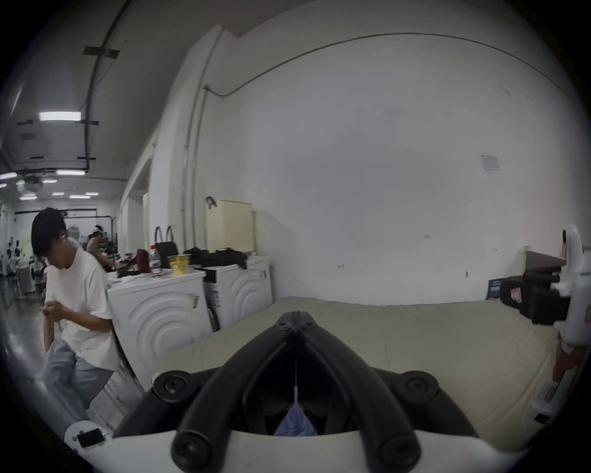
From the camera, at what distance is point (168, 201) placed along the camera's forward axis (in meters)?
1.47

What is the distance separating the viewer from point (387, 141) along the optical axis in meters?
1.07

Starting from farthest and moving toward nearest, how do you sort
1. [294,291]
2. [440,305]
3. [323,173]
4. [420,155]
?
[294,291] > [323,173] > [420,155] > [440,305]

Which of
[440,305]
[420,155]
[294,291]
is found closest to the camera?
[440,305]

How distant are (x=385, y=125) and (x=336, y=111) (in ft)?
1.45

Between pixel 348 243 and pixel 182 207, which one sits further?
pixel 182 207

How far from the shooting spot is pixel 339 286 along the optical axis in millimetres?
1312

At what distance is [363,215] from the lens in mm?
1208

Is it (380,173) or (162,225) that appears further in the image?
(162,225)

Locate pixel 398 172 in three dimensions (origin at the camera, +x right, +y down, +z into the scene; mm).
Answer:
(735, -460, 1058)

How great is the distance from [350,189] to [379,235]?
1.322 ft

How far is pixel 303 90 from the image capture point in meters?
1.37

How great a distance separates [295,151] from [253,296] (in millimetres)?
1271

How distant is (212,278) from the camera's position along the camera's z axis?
996 millimetres

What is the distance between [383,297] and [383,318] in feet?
0.97

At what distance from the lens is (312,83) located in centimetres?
131.2

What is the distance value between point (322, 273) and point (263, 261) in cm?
49.6

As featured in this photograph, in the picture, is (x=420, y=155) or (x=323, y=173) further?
(x=323, y=173)

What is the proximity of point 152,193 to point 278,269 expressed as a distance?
1.90 m

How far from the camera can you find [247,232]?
61.18 inches

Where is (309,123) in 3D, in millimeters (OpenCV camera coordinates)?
(121, -1035, 1367)

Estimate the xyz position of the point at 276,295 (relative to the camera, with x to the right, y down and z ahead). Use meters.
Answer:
(-0.182, 0.565, 1.622)

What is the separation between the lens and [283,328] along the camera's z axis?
0.287 feet
